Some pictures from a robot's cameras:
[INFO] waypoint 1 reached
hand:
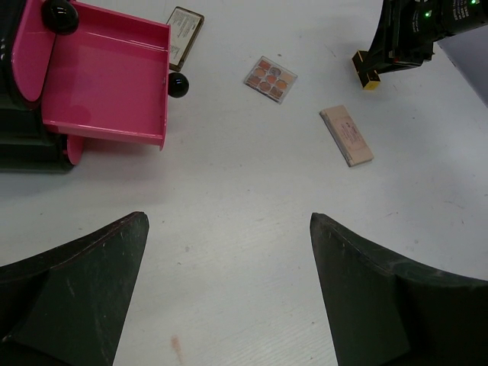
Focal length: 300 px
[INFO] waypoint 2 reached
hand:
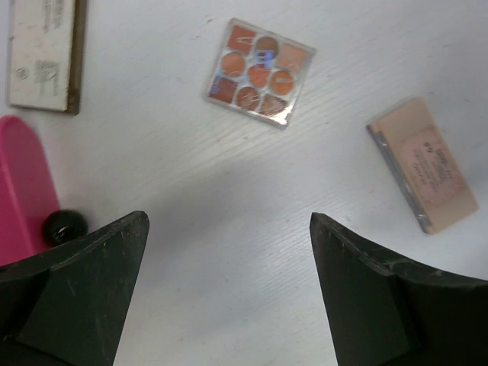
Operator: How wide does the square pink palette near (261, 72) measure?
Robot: Approximately 0.071 m.
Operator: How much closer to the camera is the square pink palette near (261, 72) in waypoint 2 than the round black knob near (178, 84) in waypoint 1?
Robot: 0.118 m.
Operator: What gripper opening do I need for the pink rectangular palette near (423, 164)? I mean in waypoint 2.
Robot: Approximately 0.047 m.
